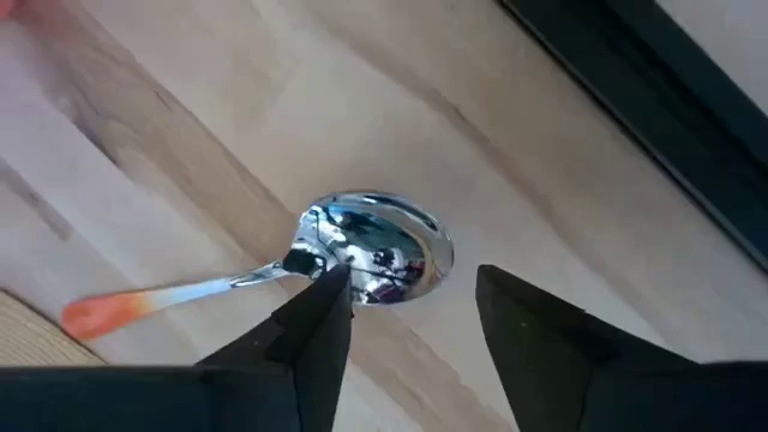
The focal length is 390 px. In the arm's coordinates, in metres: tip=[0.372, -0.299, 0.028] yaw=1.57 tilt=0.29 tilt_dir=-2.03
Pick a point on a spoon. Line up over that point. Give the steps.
Spoon: pixel (373, 255)
Going straight down, the gripper lands at: (429, 262)
Offset right in the image ≈ -0.018 m
Offset up in the image ≈ 0.002 m
Image right, in the arm's axes = (cos(yaw), sin(yaw)) = (cos(1.57), sin(1.57)) = (0.001, 1.000)
Image up, in the arm's axes = (-sin(yaw), cos(yaw)) = (-1.000, 0.001)
Move = offset right × image right + offset up × image up = -0.018 × (0.001, 1.000) + 0.002 × (-1.000, 0.001) = (-0.002, -0.018) m
Target = tip + move = (0.372, -0.299) + (-0.002, -0.018) = (0.370, -0.317) m
Distance to move = √((-0.002)² + (-0.018)²) = 0.018 m
Lined up already (within 0.02 m)? 0.018 < 0.02, so yes
